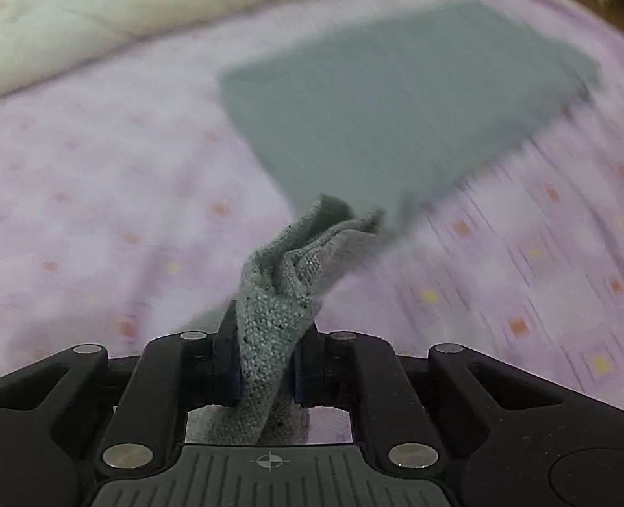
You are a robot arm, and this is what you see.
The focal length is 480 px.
(1) Not the pixel distance, the real one: how far is the spot at pixel x=102, y=72 from the spot at pixel x=284, y=148? Reply in plain English.
Solution: It comes to 32.1 cm.
(2) For this image, determine the depth of the spot at pixel x=102, y=72. Reply in plain English.
Solution: Estimated at 51.7 cm.
(3) what is distance of the spot at pixel x=587, y=65 to the camera
Reply in plain English.
Solution: I'd estimate 35.0 cm.
(4) Could you tell me how far apart the spot at pixel x=196, y=287 and the spot at pixel x=430, y=387 really are? Reply in plain English.
Solution: I get 23.3 cm.
(5) Work out how far the spot at pixel x=196, y=287 is from the camera's viewpoint. Reply in plain English.
Solution: 30.1 cm from the camera.
